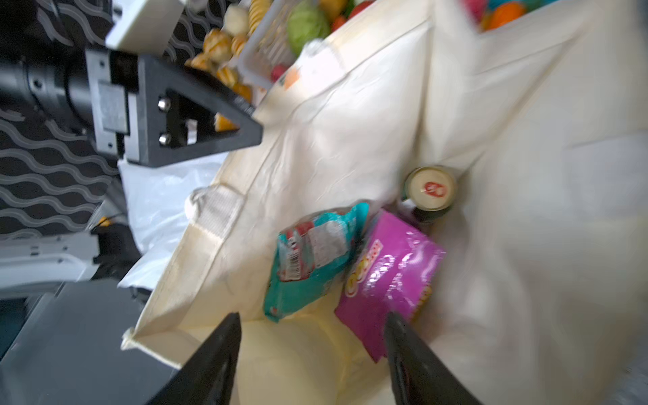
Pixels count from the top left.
sideways offset the small can vs gripper
(A) 6 inches to the left
(B) 6 inches to the right
Answer: (B)
State the lateral offset of the purple snack packet with respect to the gripper tips.
(A) 3 inches to the right
(B) 3 inches to the left
Answer: (A)
Is the gripper going to be short of the purple snack packet even after moving 10 inches in the direction it points?
(A) Yes
(B) No
Answer: (B)
How far is it, along the gripper's heading, from the fingertips to the small can?
(A) 4 inches
(B) 3 inches
(C) 5 inches
(D) 8 inches
Answer: (D)
